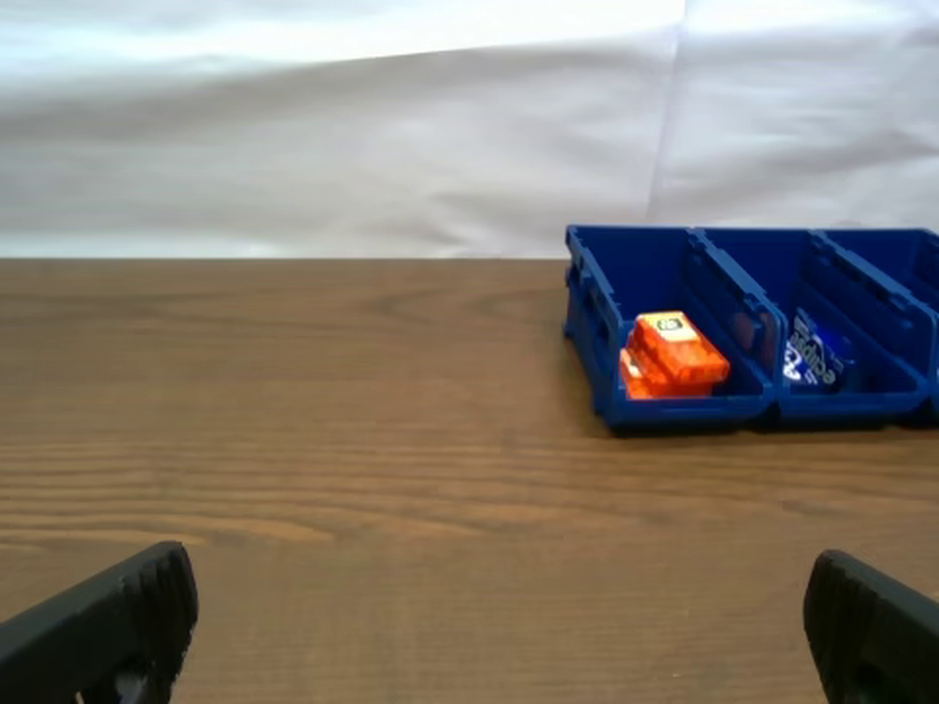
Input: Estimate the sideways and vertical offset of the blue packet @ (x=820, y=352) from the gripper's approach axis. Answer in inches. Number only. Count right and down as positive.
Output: [8.0, 4.5]
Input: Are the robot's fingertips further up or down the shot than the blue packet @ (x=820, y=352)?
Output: down
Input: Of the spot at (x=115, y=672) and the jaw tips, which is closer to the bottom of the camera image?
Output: the spot at (x=115, y=672)
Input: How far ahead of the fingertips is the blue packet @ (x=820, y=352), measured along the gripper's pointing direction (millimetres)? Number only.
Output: 321
